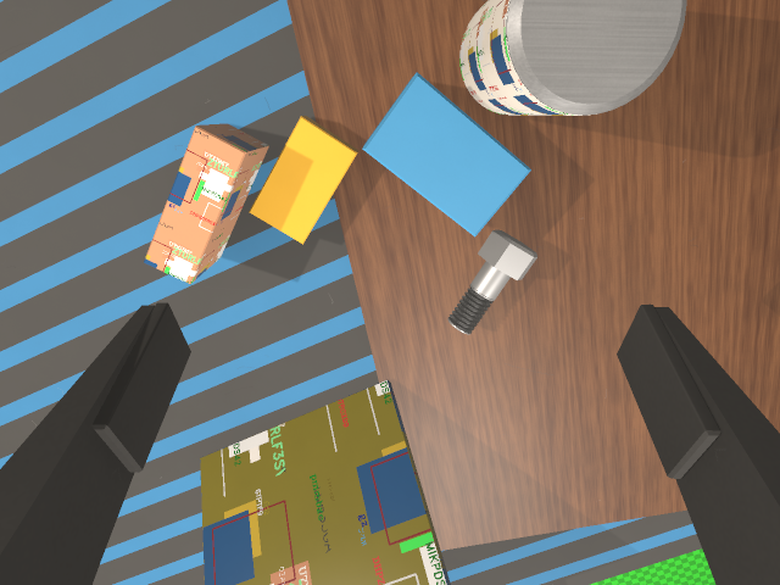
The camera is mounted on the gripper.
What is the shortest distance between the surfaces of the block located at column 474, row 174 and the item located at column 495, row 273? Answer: 1.6 cm
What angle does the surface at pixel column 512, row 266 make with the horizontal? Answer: 0°
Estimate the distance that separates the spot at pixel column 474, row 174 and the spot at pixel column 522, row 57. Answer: 8.7 cm
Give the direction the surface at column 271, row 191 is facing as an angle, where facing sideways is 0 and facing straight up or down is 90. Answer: 90°
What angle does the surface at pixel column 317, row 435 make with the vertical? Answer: 36°
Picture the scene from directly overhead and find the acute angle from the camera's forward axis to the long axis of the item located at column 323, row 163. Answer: 35°
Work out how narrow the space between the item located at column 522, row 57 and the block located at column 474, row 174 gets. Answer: 1.4 cm
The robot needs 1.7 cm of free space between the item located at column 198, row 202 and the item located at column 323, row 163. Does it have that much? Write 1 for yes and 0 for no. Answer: 0
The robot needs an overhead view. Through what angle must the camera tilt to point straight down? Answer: 20°
